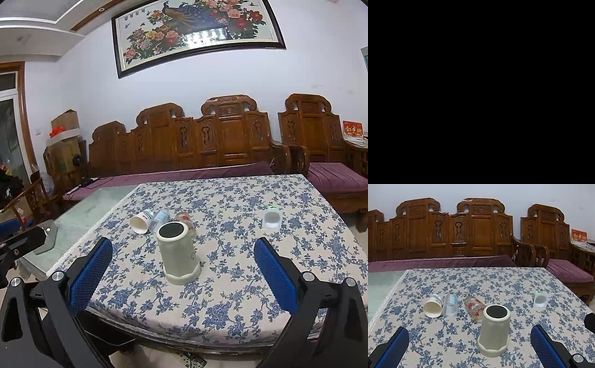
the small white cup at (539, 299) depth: 61 centimetres.
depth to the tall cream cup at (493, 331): 35 centimetres.
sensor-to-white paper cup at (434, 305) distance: 52 centimetres.
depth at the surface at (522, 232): 166 centimetres.
